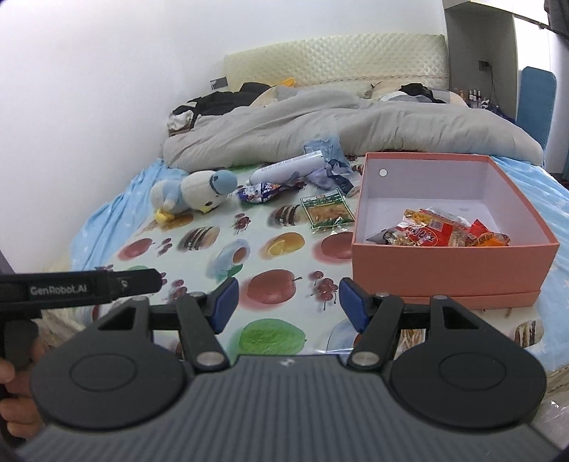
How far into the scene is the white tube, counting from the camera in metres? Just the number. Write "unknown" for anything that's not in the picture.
0.725
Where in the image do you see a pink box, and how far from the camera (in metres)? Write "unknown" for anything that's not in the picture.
x=452, y=263, 0.272 meters
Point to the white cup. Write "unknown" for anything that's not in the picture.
unknown
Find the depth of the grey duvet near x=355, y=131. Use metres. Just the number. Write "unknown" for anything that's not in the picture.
0.821
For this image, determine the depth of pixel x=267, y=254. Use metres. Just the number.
0.516
